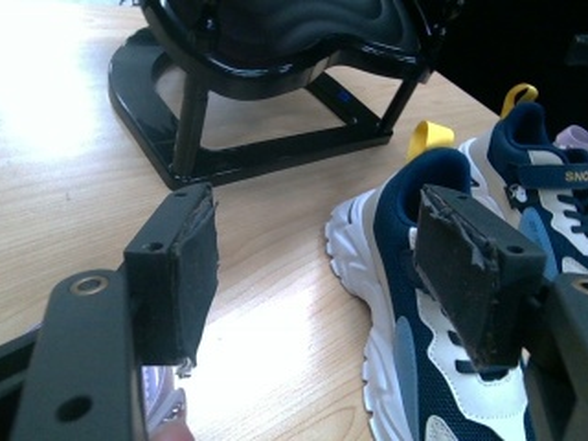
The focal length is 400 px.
Tell me: the spot at pixel (311,274) or the spot at pixel (118,362), which is nearer the camera?
=> The spot at pixel (118,362)
how far away is the spot at pixel (197,414) from the camera in this shot
=> 19.9 centimeters
Judging by depth only, is the spot at pixel (267,364) nearer to the viewer than the spot at pixel (463,237)? (yes/no)
=> No
Depth of the spot at pixel (271,394) from the viewer?
=> 21.7 centimeters
I'd like to know the distance between the spot at pixel (173,269) and the spot at pixel (267,364).
=> 16.9 centimeters
What's the camera depth reading for the spot at pixel (173,269)?
=> 7.6 centimeters
